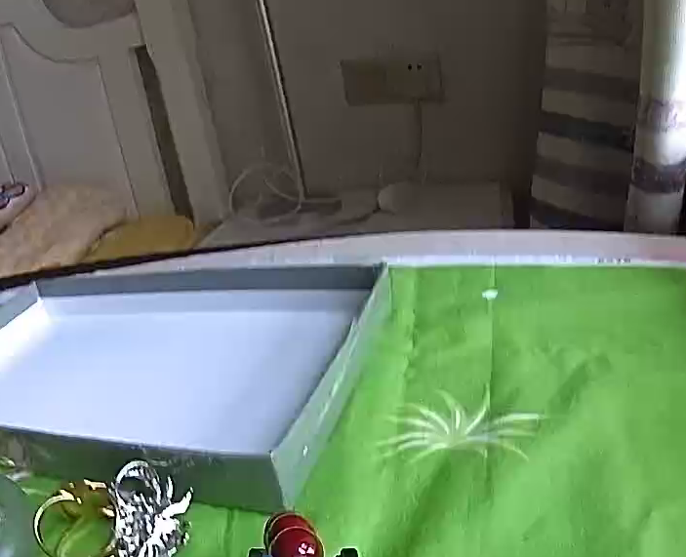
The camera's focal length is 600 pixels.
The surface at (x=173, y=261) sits 514 millimetres from the camera.
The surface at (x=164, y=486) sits 220 millimetres from the camera.
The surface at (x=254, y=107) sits 1120 millimetres from the camera.
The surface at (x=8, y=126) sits 1197 millimetres from the camera.
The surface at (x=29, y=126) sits 1187 millimetres from the camera.
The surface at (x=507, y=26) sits 963 millimetres from the camera.
